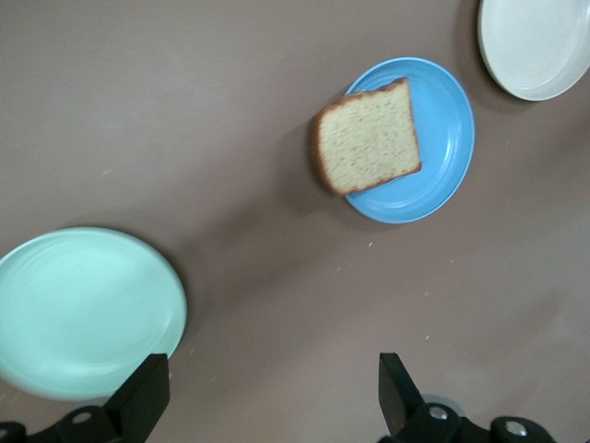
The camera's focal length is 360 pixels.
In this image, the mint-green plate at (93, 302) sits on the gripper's left.
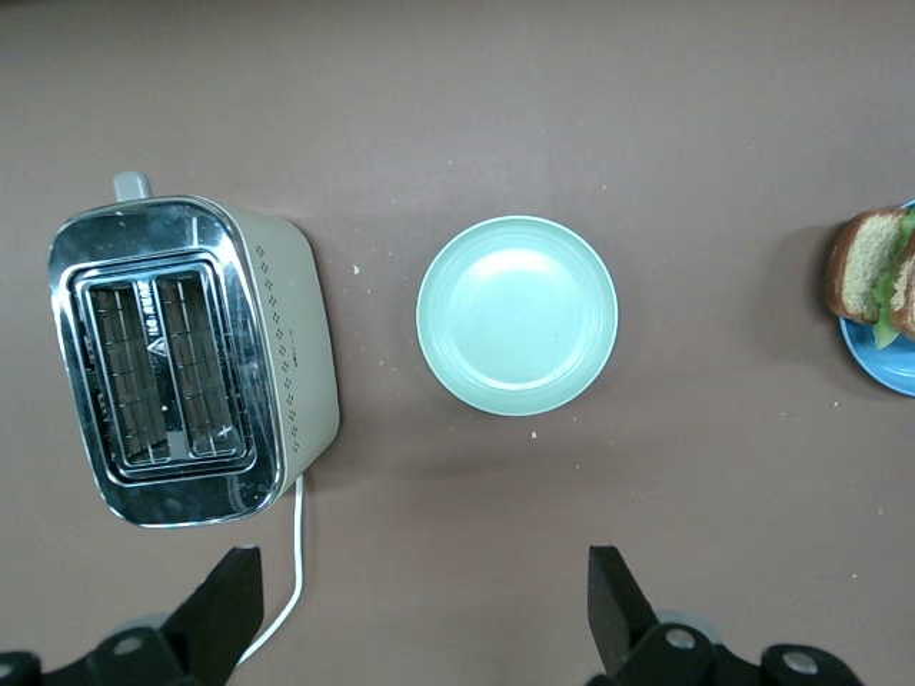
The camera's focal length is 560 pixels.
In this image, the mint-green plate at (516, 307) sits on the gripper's right.
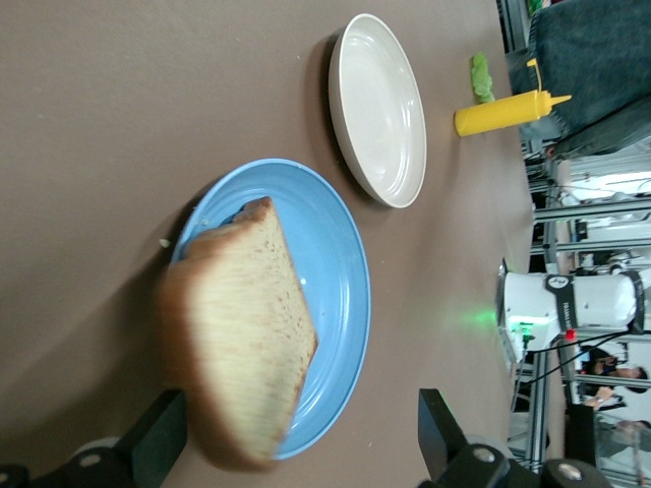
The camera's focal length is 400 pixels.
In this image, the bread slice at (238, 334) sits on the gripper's left.
